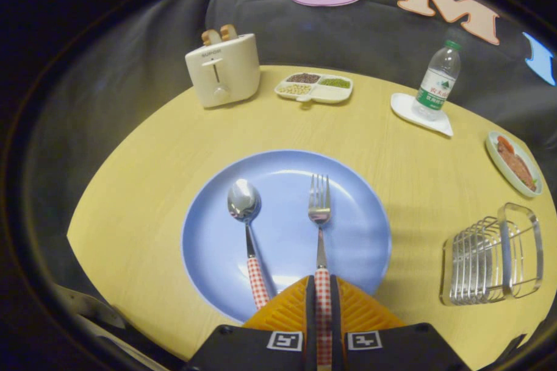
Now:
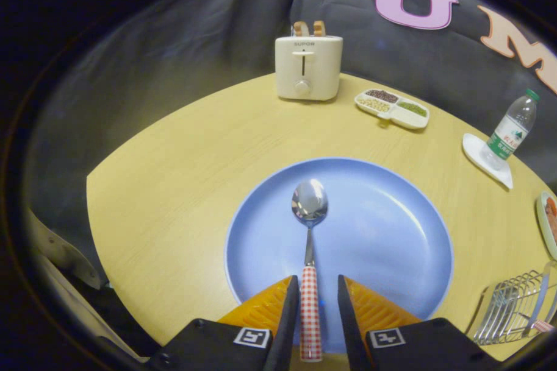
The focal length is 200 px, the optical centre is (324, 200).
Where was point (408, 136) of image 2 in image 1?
[332, 111]
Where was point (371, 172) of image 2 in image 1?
[292, 157]
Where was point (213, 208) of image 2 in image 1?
[171, 227]
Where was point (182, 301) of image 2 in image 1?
[175, 314]
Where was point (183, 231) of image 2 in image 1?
[155, 254]
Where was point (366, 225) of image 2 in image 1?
[299, 208]
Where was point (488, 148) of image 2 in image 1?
[418, 103]
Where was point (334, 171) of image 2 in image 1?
[261, 166]
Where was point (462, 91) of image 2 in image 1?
[386, 55]
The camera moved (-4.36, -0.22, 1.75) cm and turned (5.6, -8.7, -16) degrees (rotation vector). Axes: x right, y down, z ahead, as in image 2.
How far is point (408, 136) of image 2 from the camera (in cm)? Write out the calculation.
In image 1: (332, 111)
Lens distortion: too large to triangulate
Depth by eye ≈ 32.9 cm
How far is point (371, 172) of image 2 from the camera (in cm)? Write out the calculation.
In image 1: (292, 157)
Lens distortion: too large to triangulate
Depth by eye ≈ 23.2 cm
